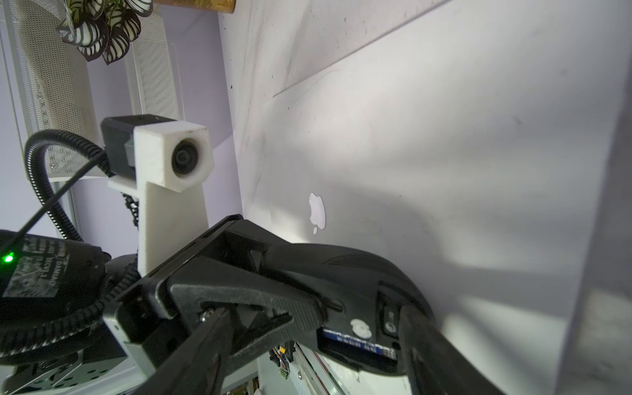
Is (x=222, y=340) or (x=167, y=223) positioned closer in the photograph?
(x=222, y=340)

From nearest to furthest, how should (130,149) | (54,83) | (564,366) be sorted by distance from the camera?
(564,366) < (130,149) < (54,83)

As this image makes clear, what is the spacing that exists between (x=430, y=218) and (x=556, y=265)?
4.2 centimetres

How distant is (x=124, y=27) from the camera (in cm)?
37.7

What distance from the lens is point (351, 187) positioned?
0.149m

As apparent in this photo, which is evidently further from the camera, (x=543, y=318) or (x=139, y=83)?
(x=139, y=83)

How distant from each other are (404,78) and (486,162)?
4.9 centimetres

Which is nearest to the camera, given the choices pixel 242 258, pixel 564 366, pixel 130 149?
pixel 564 366

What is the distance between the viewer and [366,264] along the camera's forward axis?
106 millimetres

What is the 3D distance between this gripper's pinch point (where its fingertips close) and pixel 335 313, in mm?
17

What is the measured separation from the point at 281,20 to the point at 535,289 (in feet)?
0.941

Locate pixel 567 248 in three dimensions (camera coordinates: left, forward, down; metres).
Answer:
(-0.077, 0.067, 0.016)

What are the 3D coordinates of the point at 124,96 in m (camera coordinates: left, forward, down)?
(0.469, 0.553, -0.224)

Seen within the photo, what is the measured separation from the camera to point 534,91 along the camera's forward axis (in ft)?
0.218

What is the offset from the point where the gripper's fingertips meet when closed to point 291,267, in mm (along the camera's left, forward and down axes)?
(11, 22, -14)

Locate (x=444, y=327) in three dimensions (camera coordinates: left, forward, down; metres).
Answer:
(-0.064, 0.106, 0.060)

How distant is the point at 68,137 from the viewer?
0.145 metres

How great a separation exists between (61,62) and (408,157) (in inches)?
26.10

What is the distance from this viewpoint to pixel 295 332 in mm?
115

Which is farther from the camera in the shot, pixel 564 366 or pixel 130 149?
pixel 130 149

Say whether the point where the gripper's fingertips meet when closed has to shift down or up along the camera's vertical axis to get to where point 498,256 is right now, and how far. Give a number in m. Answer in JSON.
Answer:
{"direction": "up", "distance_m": 0.028}

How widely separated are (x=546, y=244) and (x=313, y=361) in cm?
31.0

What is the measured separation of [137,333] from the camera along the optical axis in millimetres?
115

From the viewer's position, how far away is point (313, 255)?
0.118 metres

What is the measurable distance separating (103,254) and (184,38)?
65.4 cm

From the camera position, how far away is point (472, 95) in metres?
0.080

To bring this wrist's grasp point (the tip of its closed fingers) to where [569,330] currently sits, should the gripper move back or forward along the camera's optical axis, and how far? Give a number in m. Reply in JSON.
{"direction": "back", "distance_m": 0.025}
